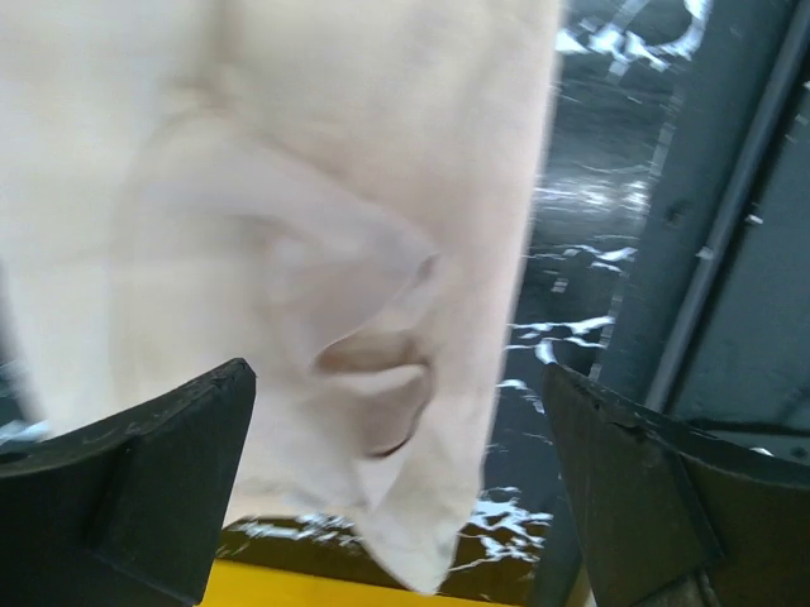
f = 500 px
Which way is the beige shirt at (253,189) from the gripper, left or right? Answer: left
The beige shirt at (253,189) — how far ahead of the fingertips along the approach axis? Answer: about 85mm
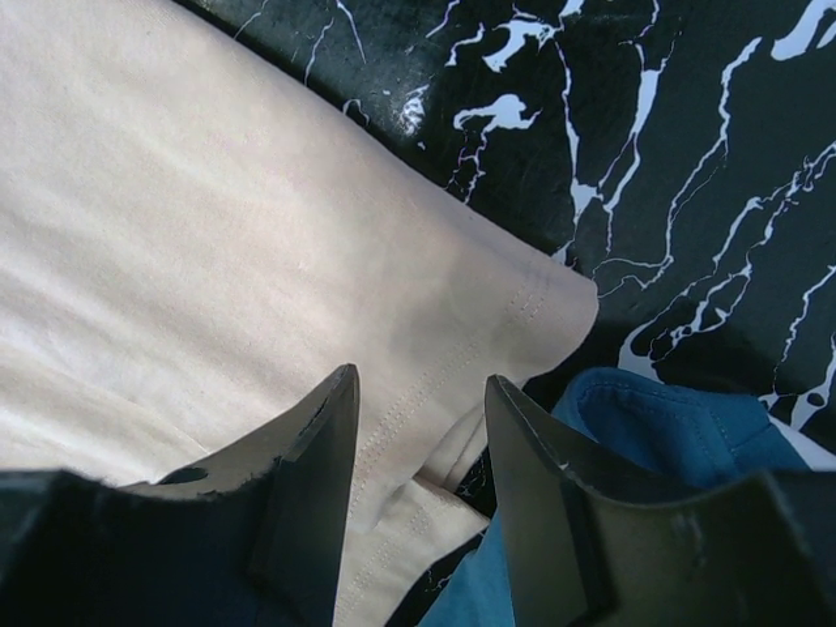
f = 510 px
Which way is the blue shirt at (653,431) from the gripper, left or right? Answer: right
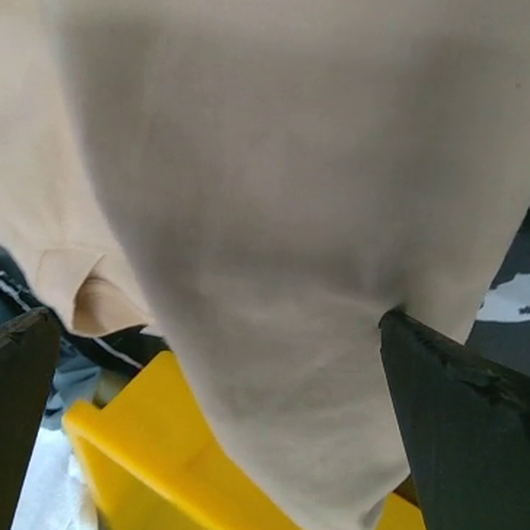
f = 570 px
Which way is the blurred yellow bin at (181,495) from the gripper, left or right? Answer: left
